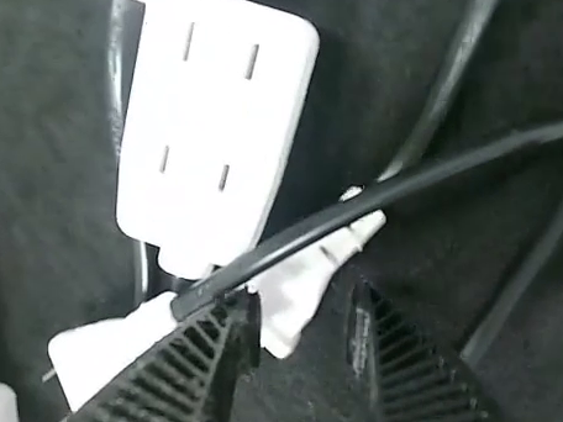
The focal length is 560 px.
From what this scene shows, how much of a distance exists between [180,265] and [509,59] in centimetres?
7.6

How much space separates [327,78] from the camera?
0.115m

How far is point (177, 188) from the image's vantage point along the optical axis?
4.28 inches

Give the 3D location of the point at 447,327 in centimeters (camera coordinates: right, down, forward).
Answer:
(3.8, 2.6, 12.5)

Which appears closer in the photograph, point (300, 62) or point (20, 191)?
point (300, 62)

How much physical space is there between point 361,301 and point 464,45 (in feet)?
0.180

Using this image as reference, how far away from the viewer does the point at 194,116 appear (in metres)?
0.104

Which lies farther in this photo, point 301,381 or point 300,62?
point 301,381

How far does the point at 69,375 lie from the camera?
12.7cm

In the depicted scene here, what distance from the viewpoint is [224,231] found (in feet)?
0.360

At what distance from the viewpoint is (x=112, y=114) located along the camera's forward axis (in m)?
0.126

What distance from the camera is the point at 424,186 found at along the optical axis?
0.348 feet

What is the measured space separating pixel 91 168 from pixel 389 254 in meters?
0.070

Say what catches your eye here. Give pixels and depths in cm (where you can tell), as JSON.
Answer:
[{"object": "thin black cable", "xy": [452, 164]}, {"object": "white two-outlet socket block", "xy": [210, 130], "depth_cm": 10.4}]

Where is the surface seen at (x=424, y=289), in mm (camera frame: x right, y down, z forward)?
(32, 17, 123)

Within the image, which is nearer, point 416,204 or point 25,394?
point 416,204

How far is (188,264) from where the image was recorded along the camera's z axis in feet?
0.374

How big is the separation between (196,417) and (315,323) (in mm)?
46
